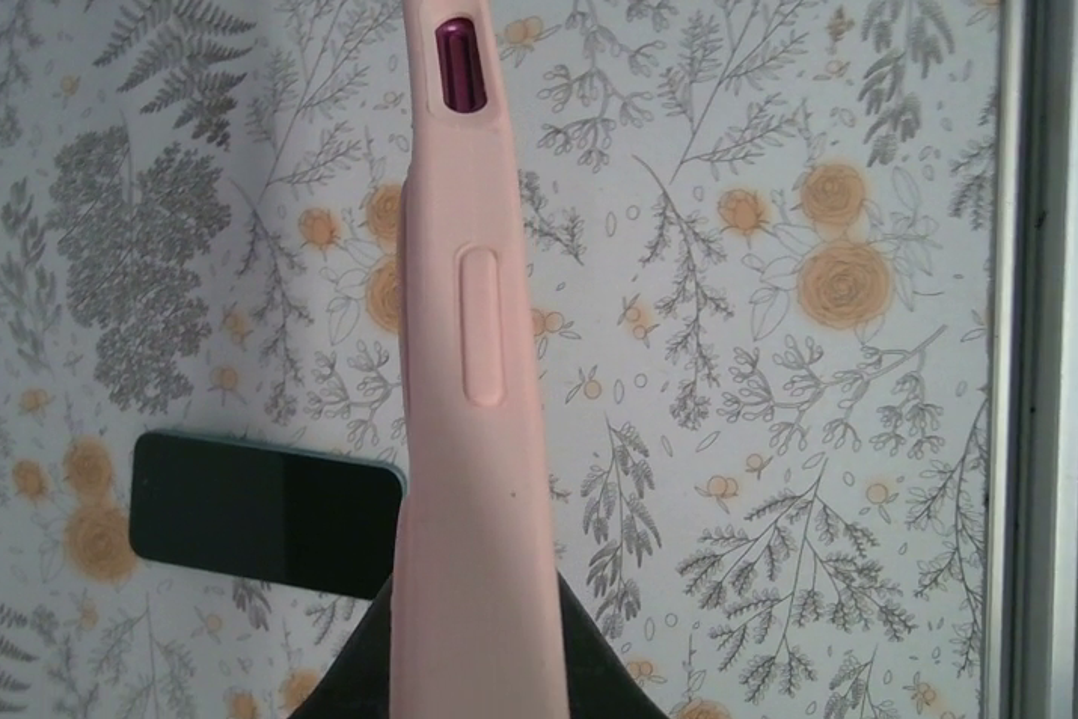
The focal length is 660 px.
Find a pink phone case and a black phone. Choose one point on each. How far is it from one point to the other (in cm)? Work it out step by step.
Pink phone case: at (477, 633), depth: about 5.9 cm
Black phone: at (267, 513), depth: about 33.4 cm
Offset across the image: about 11.5 cm
Depth offset = 33.4 - 5.9 = 27.5 cm
Total distance = sqrt(offset across the image^2 + depth offset^2) = sqrt(11.5^2 + 27.5^2) = 29.8 cm
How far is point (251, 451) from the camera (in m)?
0.333
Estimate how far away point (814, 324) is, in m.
0.295
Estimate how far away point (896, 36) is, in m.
0.283
